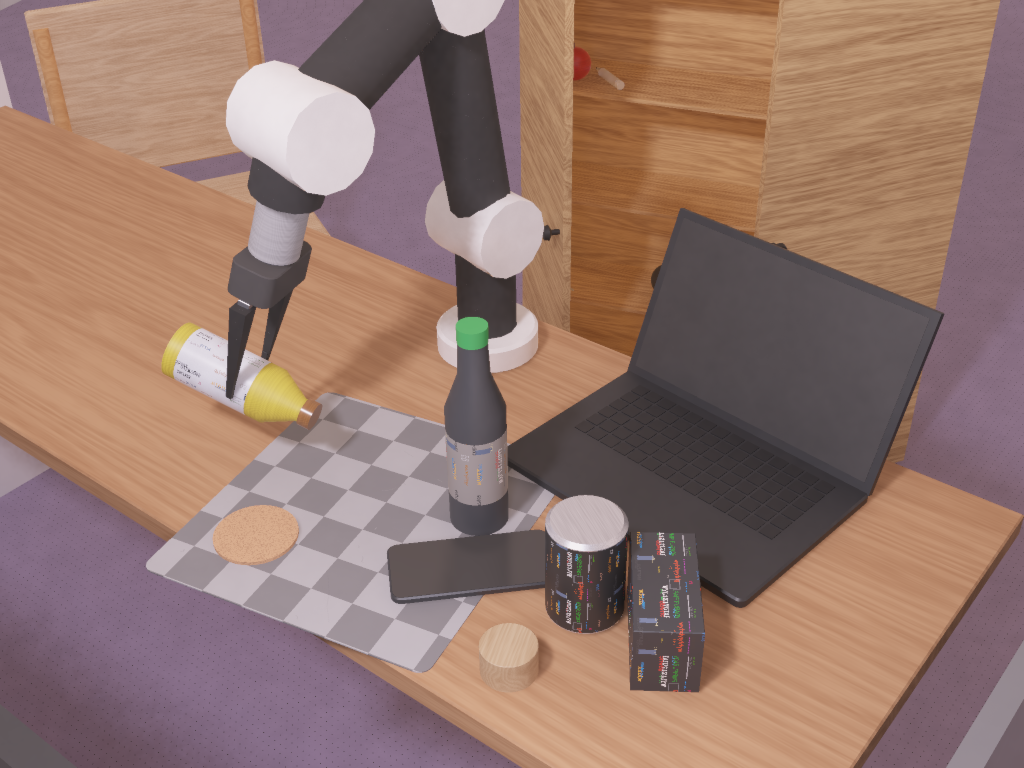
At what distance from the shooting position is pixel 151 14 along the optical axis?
7.698 ft

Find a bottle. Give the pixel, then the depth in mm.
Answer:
(254,382), 1285 mm

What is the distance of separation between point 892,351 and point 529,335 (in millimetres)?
434

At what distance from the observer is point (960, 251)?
321.7 centimetres

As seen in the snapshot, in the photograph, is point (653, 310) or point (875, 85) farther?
point (875, 85)

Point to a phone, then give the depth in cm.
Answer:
(466, 566), 121.5 cm

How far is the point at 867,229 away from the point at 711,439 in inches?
36.94

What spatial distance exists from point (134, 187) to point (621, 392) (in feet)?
2.968

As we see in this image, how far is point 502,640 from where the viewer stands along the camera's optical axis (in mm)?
1104

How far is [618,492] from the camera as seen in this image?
1295mm

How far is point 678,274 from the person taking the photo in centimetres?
142.3

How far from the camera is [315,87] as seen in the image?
3.602ft

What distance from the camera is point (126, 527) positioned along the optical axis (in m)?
2.399

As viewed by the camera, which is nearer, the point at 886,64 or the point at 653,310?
the point at 653,310

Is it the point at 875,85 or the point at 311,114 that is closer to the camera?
the point at 311,114

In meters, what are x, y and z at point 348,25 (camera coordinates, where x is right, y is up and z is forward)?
(-0.151, 0.332, 1.165)

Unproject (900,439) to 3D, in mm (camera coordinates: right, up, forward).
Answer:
(767, -110, 2485)

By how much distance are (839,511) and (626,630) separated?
0.881 feet

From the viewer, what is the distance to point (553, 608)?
115.1 centimetres
